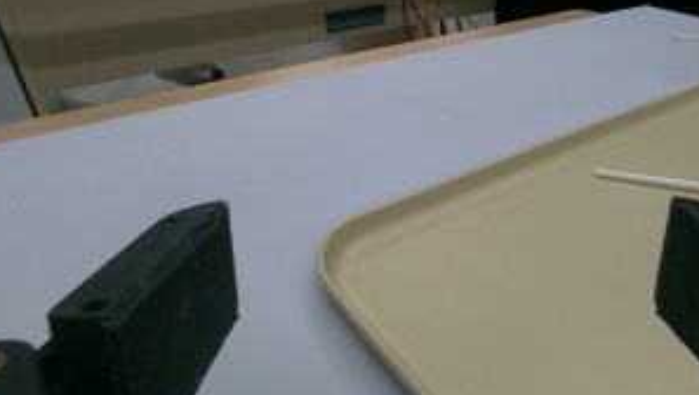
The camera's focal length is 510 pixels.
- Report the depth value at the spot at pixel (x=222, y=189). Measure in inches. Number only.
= 12
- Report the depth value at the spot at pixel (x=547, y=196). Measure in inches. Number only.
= 11
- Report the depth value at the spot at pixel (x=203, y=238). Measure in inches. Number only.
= 3
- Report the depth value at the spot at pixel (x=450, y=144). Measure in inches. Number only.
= 13
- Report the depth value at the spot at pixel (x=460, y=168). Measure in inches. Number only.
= 12
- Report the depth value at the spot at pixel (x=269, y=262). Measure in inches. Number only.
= 10
